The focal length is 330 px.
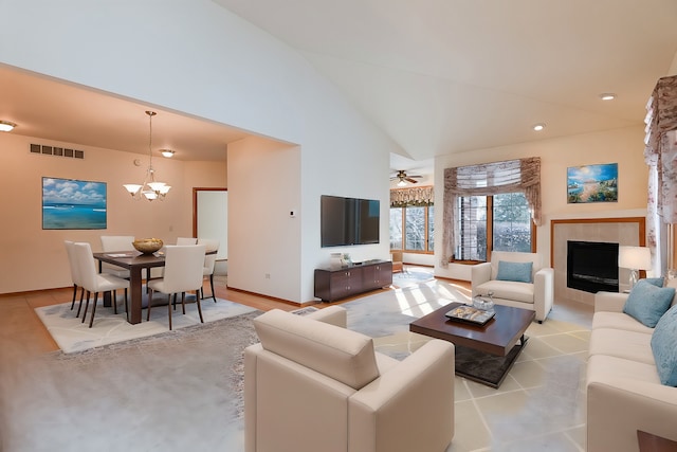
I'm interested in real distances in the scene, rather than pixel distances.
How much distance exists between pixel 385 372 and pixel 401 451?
31cm

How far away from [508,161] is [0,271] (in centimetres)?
919

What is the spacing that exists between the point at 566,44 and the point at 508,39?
57cm

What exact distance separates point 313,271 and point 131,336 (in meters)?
2.56

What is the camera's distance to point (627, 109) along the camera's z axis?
15.1ft

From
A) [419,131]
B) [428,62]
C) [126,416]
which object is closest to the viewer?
[126,416]

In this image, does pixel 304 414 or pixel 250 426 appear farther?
pixel 250 426

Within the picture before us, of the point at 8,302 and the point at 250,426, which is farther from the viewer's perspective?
the point at 8,302

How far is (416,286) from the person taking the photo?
6.50 m

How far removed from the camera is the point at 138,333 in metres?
3.65

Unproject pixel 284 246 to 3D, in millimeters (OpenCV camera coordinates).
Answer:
(-879, 324, 5246)

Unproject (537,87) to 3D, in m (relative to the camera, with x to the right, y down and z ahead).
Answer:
(2.68, -1.87, 4.38)

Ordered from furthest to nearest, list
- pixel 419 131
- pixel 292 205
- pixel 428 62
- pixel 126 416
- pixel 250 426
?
pixel 419 131 → pixel 292 205 → pixel 428 62 → pixel 126 416 → pixel 250 426

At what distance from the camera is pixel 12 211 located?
18.4 feet

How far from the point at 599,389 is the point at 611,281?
14.4ft

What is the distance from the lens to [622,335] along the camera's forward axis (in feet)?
8.26

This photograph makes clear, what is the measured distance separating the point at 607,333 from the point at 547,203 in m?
3.90

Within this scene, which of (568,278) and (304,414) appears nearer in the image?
(304,414)

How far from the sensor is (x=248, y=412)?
67.5 inches

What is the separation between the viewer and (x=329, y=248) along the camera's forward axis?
5.57 m

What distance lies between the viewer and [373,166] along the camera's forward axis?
21.3 feet

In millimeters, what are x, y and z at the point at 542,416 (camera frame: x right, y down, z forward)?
(1352, 1264, 2158)

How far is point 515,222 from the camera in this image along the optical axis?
6.43 meters
